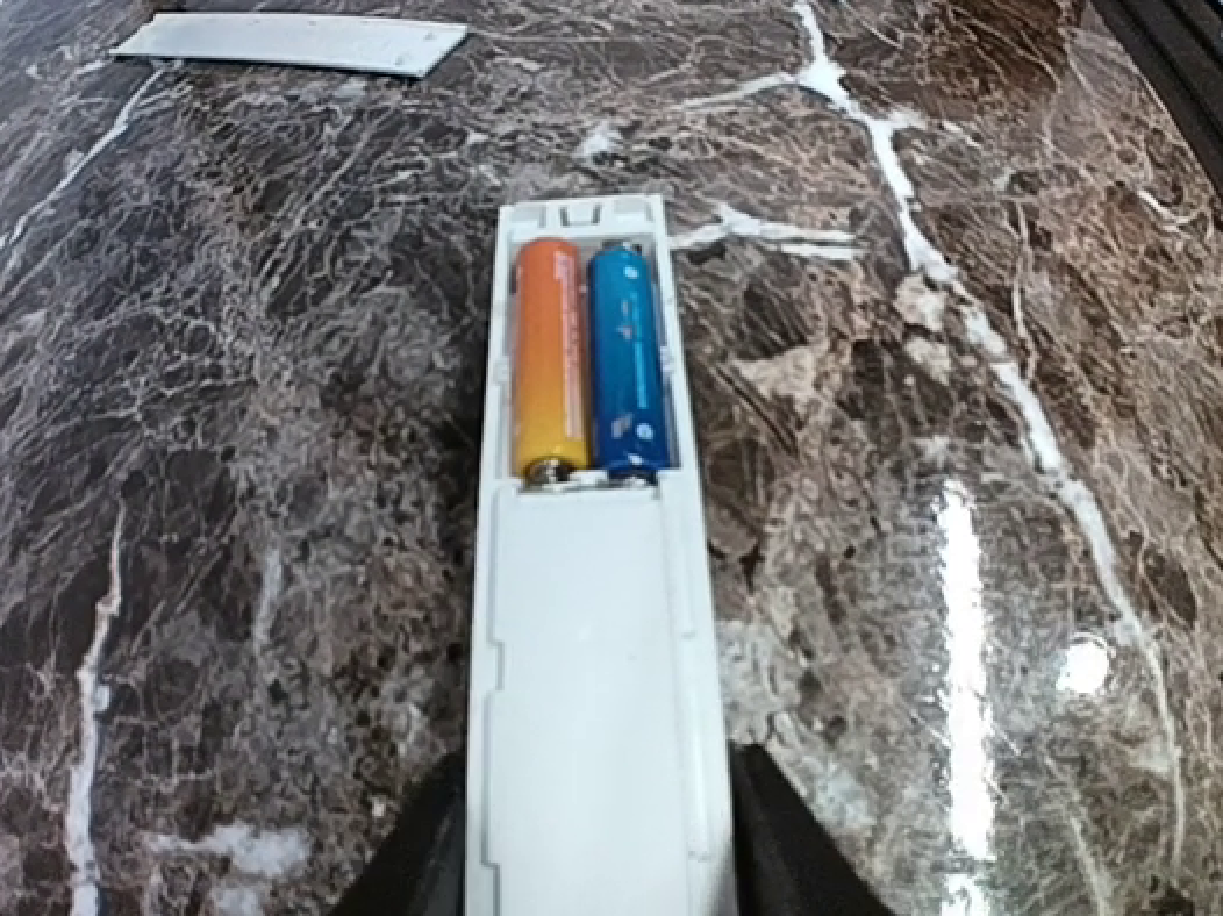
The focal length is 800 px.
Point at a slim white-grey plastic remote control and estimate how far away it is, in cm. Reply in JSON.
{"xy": [594, 707], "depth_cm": 8.3}
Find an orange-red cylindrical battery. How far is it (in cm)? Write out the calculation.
Position in the image: (549, 359)
Opposite edges: (515, 359), (587, 359)
Span in the image = 587 - 515 = 72 px
Actual span ~ 1.1 cm
Distance = focal length * actual span / span in the image = 800 * 1.1 / 72 = 12.2 cm
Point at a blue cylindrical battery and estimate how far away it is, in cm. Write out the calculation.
Position in the image: (628, 359)
Opposite edges: (590, 362), (660, 358)
Span in the image = sqrt((660 - 590)**2 + (362 - 358)**2) = 70 px
Actual span ~ 1.0 cm
Distance = focal length * actual span / span in the image = 800 * 1.0 / 70 = 11.4 cm
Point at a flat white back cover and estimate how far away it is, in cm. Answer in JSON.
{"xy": [291, 43], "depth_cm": 23.5}
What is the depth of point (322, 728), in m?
0.105
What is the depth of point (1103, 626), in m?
0.103
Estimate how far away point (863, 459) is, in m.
0.127
